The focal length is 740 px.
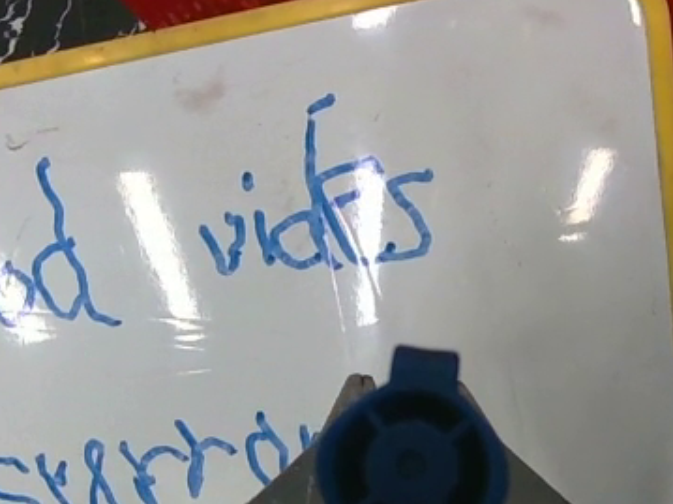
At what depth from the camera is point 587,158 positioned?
17.9 cm

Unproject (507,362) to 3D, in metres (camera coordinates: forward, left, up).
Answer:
(0.195, -0.046, -0.030)

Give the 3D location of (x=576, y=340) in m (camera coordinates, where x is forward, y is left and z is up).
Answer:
(0.190, -0.064, -0.024)

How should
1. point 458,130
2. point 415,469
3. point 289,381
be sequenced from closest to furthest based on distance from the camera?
point 415,469 → point 458,130 → point 289,381

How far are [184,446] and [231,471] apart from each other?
1.6cm

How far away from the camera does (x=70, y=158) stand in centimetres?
20.4

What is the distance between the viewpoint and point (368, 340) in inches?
7.89

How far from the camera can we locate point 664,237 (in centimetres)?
18.0

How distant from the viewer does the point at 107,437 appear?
22.3 centimetres

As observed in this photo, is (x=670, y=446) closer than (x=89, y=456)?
Yes

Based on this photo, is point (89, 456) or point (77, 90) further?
point (89, 456)

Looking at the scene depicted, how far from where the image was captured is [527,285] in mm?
189

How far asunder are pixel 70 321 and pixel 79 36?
273 millimetres

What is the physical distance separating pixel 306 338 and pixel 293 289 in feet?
0.047

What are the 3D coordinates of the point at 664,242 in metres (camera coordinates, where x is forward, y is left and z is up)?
(0.180, -0.084, 0.003)

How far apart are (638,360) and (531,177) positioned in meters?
0.058

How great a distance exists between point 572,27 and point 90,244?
0.452 ft

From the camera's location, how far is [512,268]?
0.619 ft

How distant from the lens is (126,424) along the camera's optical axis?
22.1cm

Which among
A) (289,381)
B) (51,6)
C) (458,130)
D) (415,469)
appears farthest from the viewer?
(51,6)

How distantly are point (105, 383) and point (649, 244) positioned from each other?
15.6 cm

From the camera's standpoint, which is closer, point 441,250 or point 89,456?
point 441,250

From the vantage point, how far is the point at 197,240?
8.00 inches
